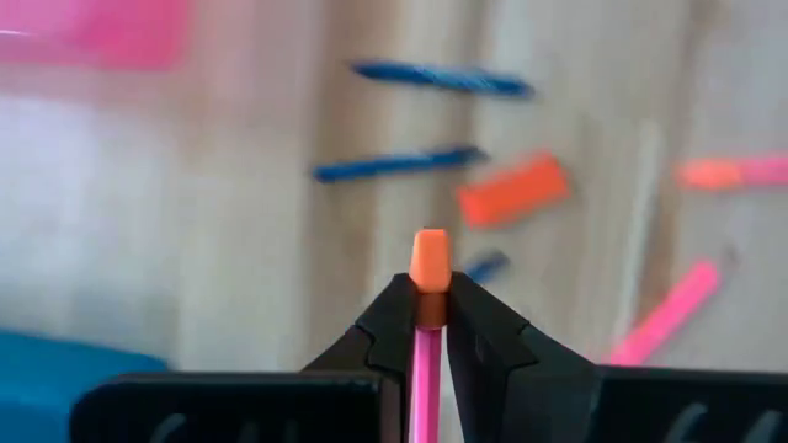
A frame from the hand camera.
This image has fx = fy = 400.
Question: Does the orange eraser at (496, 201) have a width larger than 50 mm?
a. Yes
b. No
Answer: b. No

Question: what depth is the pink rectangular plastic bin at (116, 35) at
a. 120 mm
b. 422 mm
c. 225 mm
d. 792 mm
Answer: c. 225 mm

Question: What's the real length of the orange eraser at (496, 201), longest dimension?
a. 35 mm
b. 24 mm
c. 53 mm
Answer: c. 53 mm

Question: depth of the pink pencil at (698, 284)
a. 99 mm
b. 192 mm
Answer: b. 192 mm

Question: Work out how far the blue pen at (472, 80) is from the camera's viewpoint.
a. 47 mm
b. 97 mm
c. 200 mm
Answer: c. 200 mm

